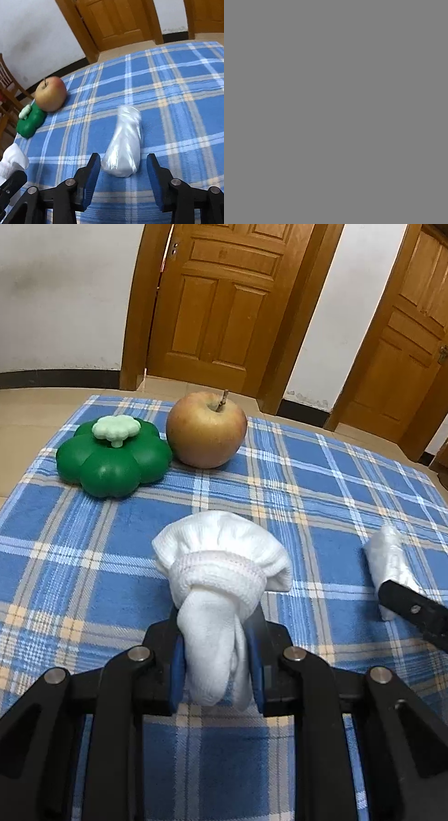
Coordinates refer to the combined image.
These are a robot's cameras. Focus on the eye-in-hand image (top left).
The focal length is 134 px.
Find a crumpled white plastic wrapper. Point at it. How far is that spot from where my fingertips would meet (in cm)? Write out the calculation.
Where the fingertips would meet: at (126, 158), depth: about 12.9 cm
Crumpled white plastic wrapper: at (124, 145), depth: about 12.7 cm
Forward = object depth - fingertip depth = 12.7 - 12.9 = -0.2 cm
Right of the fingertips: about -0.1 cm
Down from the fingertips: about -1.4 cm
Distance = sqrt(forward^2 + right^2 + down^2) = sqrt((-0.2)^2 + (-0.1)^2 + (-1.4)^2) = 1.4 cm
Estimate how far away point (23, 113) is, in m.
0.227
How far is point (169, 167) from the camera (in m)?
0.125
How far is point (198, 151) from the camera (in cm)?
12.3
